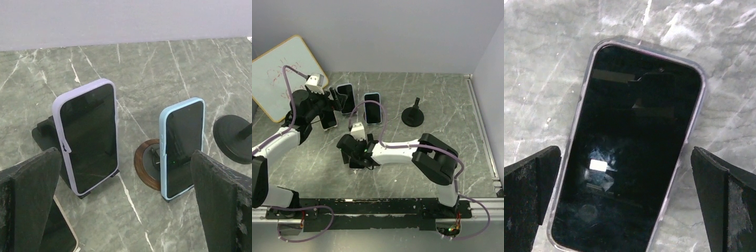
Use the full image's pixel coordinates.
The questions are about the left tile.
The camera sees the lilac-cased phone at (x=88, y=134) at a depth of 26.1 centimeters.
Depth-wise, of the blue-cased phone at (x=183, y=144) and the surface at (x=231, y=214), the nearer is the surface at (x=231, y=214).
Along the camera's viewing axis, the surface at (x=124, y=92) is 45.7 centimeters out.
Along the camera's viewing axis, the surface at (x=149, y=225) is 33.2 centimeters out.
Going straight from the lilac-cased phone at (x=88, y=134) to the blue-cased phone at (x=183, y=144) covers 13.5 centimeters.
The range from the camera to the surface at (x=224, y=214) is 9.2 centimeters.
